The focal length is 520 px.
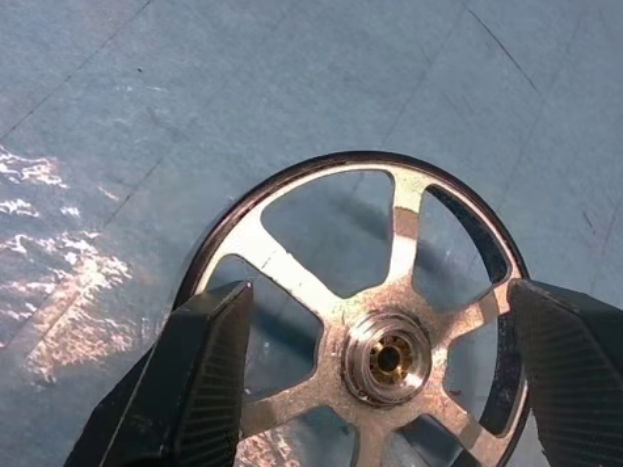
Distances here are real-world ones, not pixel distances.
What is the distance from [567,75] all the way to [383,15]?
0.080m

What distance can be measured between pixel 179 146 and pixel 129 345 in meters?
0.054

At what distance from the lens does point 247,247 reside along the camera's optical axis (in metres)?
0.108

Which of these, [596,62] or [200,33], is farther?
[596,62]

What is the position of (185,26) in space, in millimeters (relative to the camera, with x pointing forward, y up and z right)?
(153, 61, -37)

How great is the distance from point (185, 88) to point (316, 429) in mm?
98

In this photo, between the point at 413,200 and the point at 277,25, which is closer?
the point at 413,200

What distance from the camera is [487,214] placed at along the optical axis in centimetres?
11.9

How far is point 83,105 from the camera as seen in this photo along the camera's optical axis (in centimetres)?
13.6

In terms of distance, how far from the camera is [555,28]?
0.209 meters

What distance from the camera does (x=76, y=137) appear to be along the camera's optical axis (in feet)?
0.435

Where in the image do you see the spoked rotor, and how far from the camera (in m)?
(374, 345), 0.100 m

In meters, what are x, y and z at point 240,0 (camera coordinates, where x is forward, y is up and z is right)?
(0.162, 0.073, -0.022)

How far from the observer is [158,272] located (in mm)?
127

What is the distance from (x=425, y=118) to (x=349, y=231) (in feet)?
0.169

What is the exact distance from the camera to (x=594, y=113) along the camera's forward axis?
19.9cm

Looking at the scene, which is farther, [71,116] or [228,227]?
[71,116]

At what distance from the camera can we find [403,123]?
16.5cm
